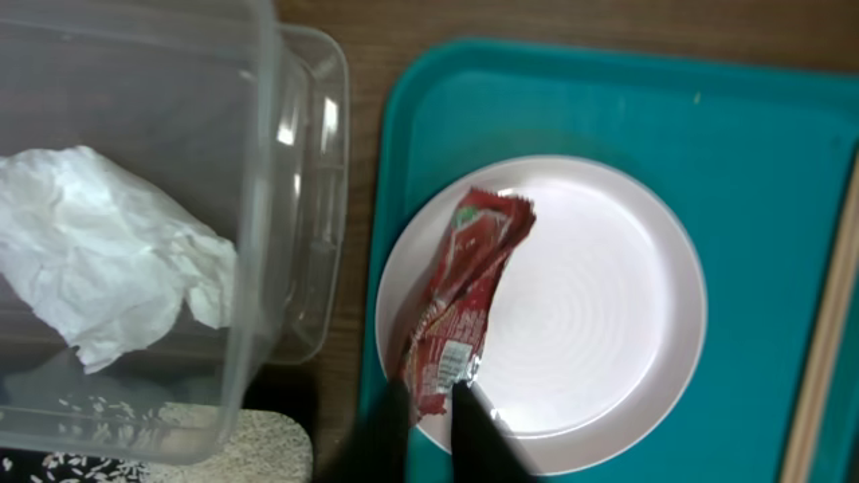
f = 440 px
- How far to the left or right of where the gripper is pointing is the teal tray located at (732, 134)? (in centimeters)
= right by 17.7
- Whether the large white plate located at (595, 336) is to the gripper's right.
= yes
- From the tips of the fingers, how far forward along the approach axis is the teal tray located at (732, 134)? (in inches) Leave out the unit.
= 7.3
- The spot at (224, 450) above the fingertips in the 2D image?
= no
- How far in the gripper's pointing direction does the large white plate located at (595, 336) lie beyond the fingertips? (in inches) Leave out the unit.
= 5.6
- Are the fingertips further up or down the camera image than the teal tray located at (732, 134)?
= down
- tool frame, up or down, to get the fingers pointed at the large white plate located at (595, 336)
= down
